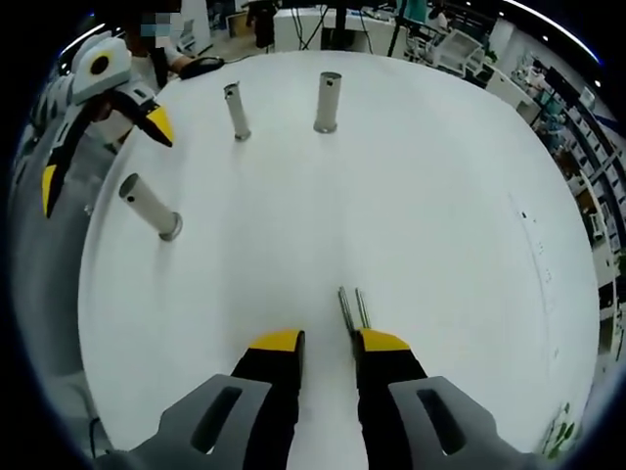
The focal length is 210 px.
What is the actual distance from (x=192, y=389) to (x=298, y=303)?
10.9 cm

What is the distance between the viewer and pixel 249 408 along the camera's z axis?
0.046m

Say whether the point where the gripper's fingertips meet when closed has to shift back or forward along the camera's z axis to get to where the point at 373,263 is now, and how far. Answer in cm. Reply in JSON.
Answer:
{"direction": "forward", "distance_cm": 2.1}

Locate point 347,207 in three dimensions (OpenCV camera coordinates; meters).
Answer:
(0.020, -0.026, 0.164)

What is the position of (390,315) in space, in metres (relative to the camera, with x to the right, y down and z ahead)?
(0.047, 0.053, 0.133)

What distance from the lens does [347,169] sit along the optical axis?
0.179 metres

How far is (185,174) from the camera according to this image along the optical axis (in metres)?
0.168

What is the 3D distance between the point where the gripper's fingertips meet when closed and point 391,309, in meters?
0.047

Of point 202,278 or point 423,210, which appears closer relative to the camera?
point 202,278

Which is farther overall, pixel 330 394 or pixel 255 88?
pixel 255 88

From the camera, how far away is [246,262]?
0.140m

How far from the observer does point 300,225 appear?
15.4 cm

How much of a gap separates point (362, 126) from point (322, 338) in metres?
0.215

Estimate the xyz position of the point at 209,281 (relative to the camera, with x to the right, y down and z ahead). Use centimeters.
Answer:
(-8.2, 3.0, 13.2)

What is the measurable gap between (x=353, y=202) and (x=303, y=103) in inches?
6.33

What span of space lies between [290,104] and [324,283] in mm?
220

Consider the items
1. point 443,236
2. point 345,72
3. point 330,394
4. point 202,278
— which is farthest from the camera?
point 345,72

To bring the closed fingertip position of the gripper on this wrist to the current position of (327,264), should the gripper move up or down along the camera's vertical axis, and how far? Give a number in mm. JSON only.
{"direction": "up", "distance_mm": 44}

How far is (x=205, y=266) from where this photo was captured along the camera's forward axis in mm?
136

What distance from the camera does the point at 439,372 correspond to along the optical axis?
0.116 m

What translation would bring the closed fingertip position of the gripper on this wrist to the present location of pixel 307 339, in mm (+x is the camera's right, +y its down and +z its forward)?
(-14, 3, -2)

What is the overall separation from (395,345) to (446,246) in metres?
0.110

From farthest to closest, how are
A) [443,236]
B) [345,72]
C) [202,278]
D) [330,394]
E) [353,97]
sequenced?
1. [345,72]
2. [353,97]
3. [443,236]
4. [202,278]
5. [330,394]

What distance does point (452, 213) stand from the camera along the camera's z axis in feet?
0.562

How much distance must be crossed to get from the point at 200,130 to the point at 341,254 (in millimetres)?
223

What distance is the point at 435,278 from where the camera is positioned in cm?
14.6
